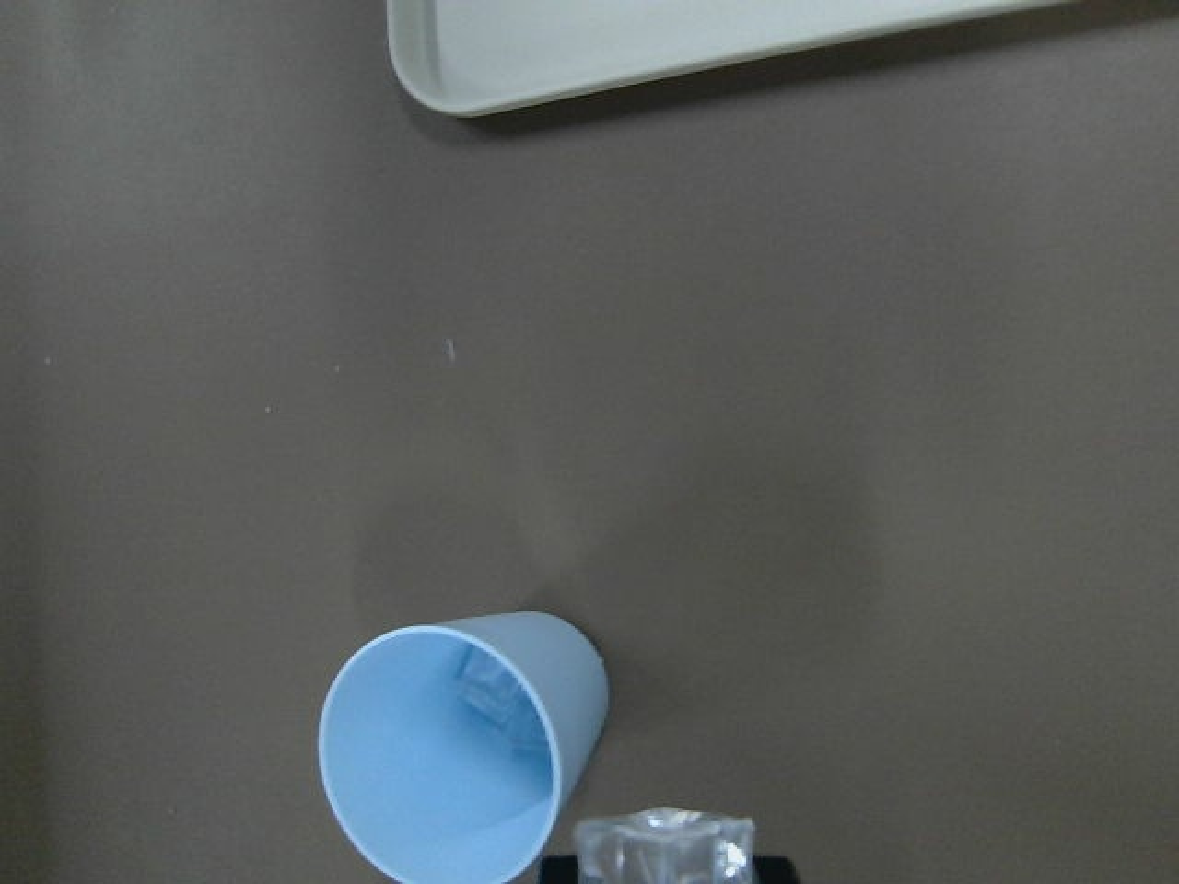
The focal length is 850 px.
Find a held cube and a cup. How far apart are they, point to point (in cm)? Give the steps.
Held cube: at (664, 849), depth ≈ 13.7 cm
Cup: at (459, 746), depth ≈ 30.1 cm
Gap across the image ≈ 7.2 cm
Depth gap = 30.1 - 13.7 = 16.4 cm
Total distance = √(gap across the image² + depth gap²) = √(7.2² + 16.4²) = 17.9 cm
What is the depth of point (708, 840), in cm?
13.8
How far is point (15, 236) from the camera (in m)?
0.405
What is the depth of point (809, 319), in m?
0.293
